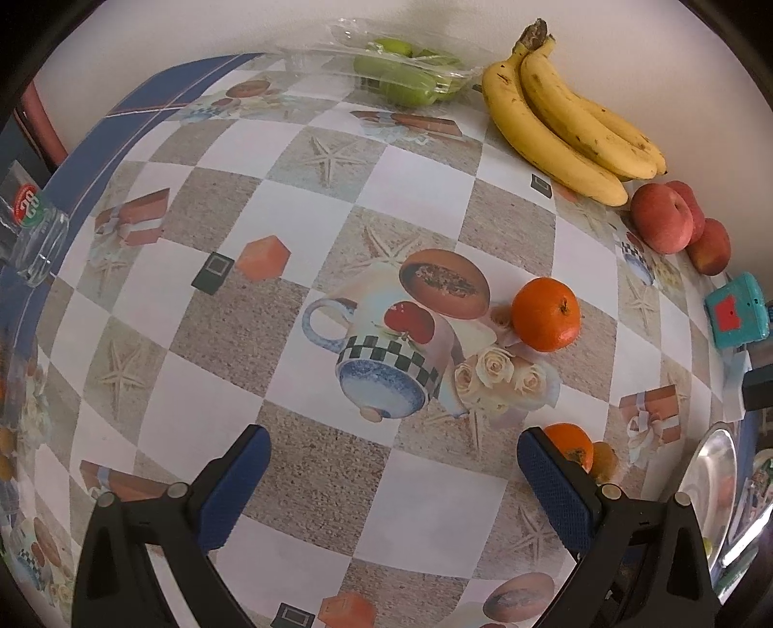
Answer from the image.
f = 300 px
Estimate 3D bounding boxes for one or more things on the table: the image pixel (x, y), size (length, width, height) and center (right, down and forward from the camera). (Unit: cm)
orange fruit: [546, 314], [3.7, 3.2, 3.2], [8.2, 0.2, 14.4] cm

